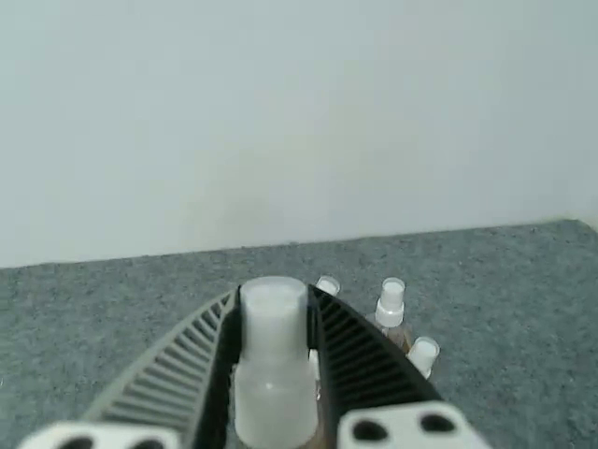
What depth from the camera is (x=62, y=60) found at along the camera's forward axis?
0.402m

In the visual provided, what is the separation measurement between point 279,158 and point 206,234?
15.0 centimetres

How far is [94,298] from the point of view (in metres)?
0.474

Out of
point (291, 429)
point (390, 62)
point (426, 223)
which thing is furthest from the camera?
point (426, 223)

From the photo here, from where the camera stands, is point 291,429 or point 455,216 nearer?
point 291,429

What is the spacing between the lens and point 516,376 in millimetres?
422

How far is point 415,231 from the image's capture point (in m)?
0.643

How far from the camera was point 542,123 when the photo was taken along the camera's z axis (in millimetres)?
549

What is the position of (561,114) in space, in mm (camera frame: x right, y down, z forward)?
(336, -147, 543)

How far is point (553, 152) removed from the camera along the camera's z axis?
22.83 inches

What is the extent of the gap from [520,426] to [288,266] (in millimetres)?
294

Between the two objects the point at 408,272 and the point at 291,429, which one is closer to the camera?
the point at 291,429

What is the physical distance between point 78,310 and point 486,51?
0.533 meters

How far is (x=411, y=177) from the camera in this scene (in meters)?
0.572

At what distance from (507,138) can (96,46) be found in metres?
0.493

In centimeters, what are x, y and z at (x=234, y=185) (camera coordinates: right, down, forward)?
(-8.4, -5.5, 53.7)

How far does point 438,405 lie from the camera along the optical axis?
0.249 feet

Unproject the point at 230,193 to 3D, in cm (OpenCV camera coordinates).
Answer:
(-9.0, -4.6, 54.3)

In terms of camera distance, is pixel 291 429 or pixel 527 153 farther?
pixel 527 153

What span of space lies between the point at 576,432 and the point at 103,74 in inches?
22.19

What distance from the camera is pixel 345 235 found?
0.618 m

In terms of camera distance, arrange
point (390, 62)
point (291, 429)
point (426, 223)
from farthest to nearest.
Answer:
point (426, 223)
point (390, 62)
point (291, 429)

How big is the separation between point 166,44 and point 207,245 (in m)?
0.264
